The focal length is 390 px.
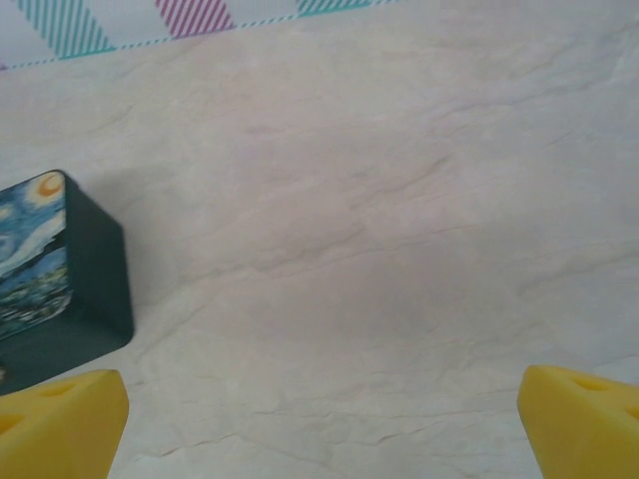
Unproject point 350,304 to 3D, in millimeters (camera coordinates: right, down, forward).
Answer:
(26, 46, 282)

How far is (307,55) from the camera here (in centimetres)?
43.5

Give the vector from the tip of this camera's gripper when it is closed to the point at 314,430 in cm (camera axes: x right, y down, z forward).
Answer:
(-0.2, 8.4, 15.2)

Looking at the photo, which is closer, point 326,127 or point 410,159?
point 410,159

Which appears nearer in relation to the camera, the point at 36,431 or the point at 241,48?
the point at 36,431

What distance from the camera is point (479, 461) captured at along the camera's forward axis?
0.221m

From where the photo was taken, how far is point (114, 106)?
17.84 inches

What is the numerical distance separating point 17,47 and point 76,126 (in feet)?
0.693

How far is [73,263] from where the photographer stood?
253 millimetres

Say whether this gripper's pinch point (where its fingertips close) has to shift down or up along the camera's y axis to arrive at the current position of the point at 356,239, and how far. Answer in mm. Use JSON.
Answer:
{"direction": "up", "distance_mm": 36}

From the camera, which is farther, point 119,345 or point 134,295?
point 134,295

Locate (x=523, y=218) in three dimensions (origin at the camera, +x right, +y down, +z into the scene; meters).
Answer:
(0.156, -0.017, 0.291)

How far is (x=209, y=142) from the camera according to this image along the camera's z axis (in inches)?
15.46

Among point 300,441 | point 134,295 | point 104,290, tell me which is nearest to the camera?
point 300,441

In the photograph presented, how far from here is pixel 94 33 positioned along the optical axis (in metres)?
0.519

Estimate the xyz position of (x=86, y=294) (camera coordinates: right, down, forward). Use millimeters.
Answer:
(-148, 35, 252)

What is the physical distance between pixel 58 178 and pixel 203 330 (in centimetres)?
15.7

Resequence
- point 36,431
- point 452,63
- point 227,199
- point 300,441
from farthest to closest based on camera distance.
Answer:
1. point 452,63
2. point 227,199
3. point 300,441
4. point 36,431

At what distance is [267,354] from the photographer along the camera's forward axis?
10.80 inches

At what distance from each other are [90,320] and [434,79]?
361 mm

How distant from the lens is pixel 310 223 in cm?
32.3

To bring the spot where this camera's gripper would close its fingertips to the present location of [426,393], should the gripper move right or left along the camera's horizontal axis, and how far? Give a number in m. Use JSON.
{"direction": "right", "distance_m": 0.068}

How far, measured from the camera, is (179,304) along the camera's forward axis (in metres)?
0.307

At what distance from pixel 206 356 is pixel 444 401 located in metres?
0.164

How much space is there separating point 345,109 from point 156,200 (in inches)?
7.92

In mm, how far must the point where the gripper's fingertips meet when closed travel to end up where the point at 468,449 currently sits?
180

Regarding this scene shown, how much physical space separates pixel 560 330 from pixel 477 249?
7.4cm
